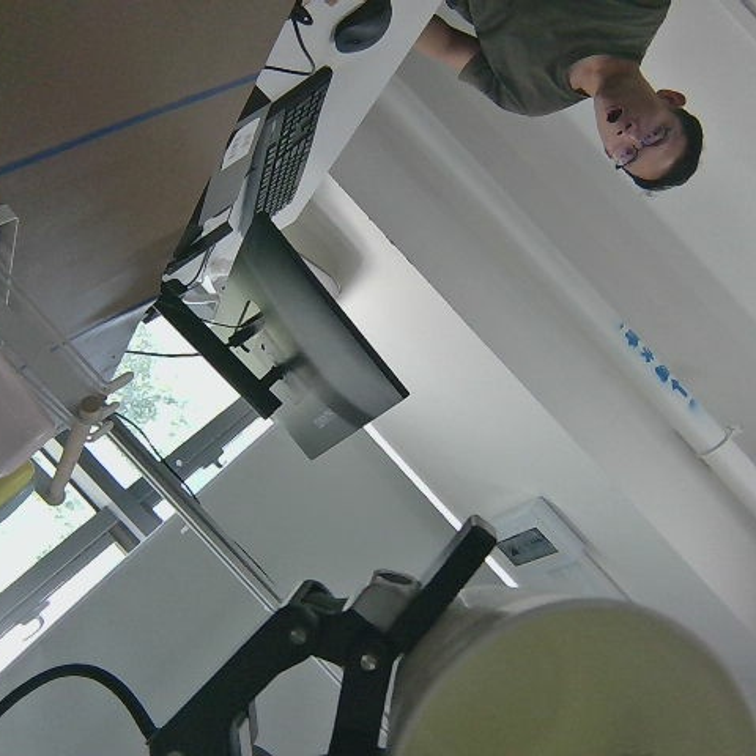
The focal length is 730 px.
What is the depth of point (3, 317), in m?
0.52
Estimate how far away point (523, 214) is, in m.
2.45
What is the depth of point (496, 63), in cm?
173.4
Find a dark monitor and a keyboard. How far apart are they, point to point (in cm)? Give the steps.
Dark monitor: at (303, 353), depth ≈ 110.1 cm
Keyboard: at (289, 126), depth ≈ 115.9 cm
Offset in the image plane ≈ 36.2 cm
Depth offset = 115.9 − 110.1 = 5.8 cm
Distance = √(offset in the image plane² + depth offset²) = √(36.2² + 5.8²) = 36.7 cm
